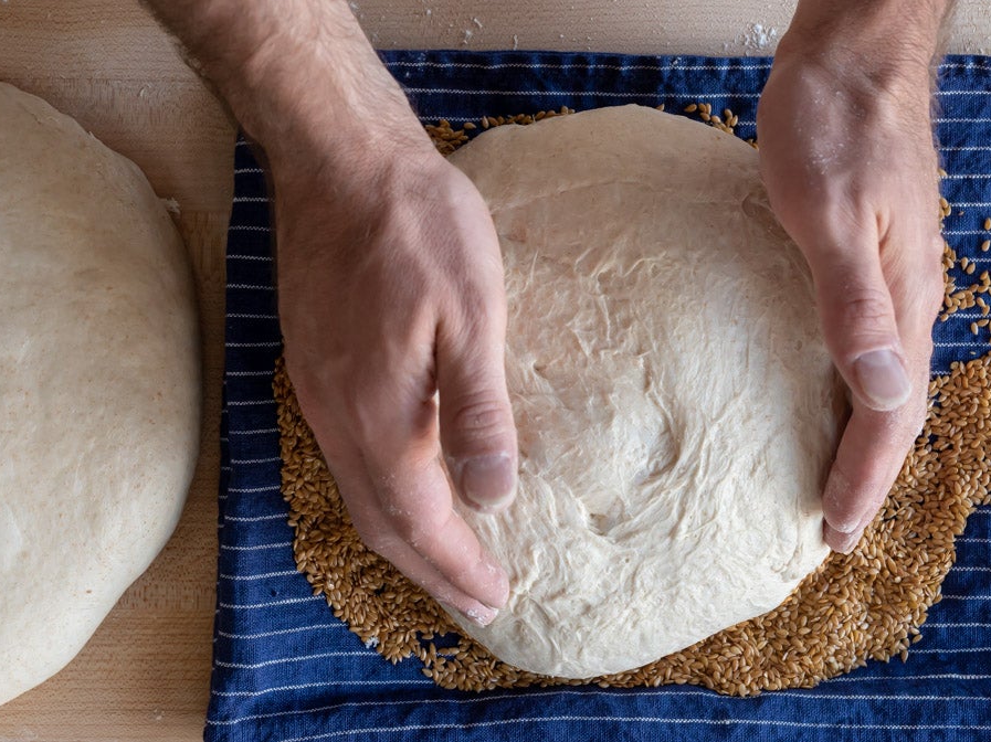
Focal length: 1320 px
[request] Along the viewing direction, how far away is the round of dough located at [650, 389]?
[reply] around 52.0 centimeters
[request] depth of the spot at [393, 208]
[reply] around 49.1 centimeters
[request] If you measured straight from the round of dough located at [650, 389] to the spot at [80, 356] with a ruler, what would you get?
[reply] around 24.2 centimeters
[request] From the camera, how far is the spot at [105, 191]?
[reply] around 59.7 centimeters
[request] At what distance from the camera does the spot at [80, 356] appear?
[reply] around 57.0 centimeters
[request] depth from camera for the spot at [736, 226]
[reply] around 53.4 centimeters
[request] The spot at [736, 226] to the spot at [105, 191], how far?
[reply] around 27.8 centimeters
